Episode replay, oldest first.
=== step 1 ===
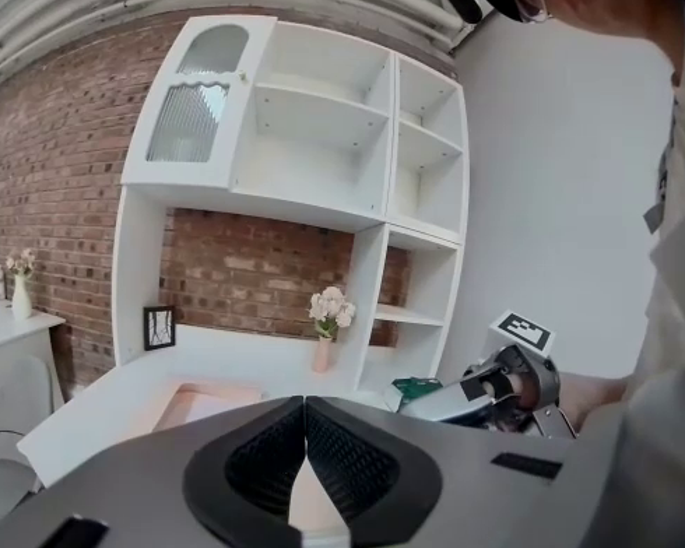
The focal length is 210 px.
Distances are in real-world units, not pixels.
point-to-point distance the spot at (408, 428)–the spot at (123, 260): 0.682m.
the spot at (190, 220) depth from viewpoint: 0.669m.
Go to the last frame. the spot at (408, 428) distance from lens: 0.069m.
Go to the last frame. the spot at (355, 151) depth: 0.769m.
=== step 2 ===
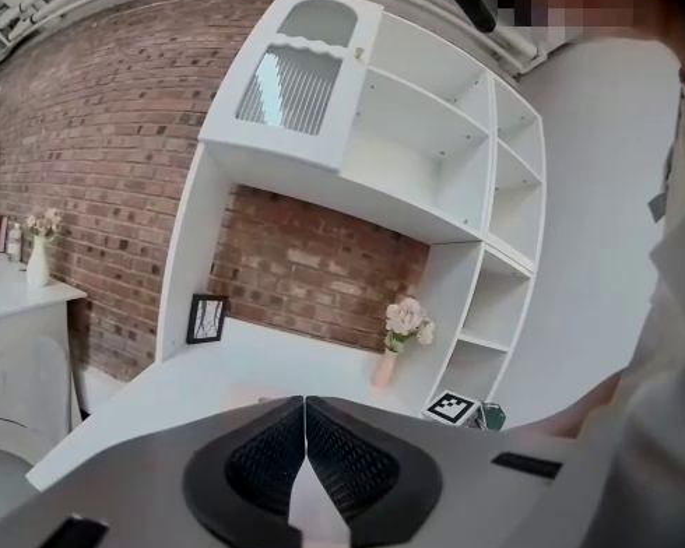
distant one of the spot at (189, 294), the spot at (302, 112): The spot at (189, 294).
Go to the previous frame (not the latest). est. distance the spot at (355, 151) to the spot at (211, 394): 0.925m.
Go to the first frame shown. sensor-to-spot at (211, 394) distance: 0.397m.
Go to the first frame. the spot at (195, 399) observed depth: 0.367m.
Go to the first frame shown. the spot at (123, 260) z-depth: 0.381m.
